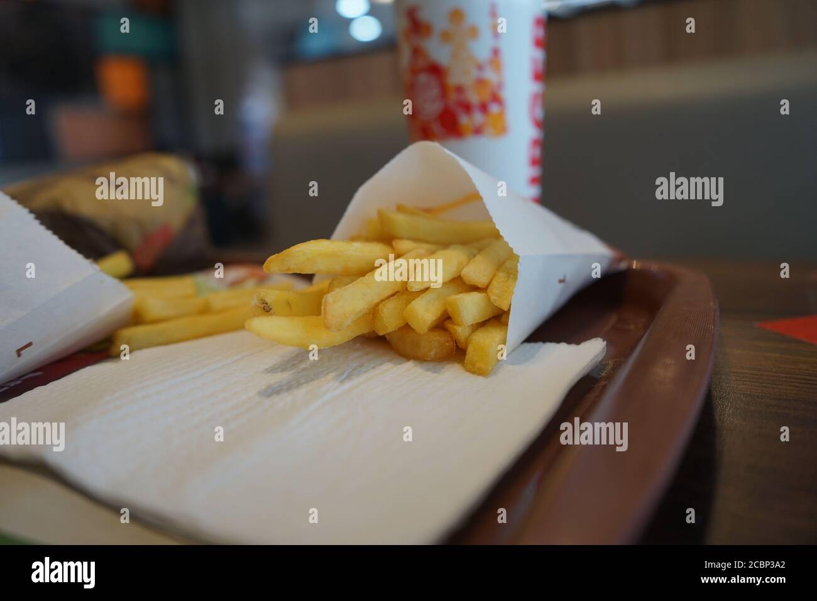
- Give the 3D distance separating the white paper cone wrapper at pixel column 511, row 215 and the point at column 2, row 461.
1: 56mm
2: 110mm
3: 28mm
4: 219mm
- 4
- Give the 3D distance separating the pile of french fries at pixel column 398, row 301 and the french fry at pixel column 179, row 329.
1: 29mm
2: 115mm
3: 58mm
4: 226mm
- 2
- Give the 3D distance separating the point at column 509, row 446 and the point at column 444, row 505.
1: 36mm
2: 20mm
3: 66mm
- 1
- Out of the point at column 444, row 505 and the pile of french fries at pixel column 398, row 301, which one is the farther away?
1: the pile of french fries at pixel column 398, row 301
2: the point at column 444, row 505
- 1
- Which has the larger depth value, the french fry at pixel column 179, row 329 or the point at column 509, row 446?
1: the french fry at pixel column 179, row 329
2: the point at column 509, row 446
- 1
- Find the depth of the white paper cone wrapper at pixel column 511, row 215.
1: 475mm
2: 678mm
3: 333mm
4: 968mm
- 3
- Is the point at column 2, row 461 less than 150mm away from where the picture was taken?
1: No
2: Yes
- 1
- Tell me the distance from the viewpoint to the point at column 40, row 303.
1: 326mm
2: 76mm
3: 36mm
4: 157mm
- 1
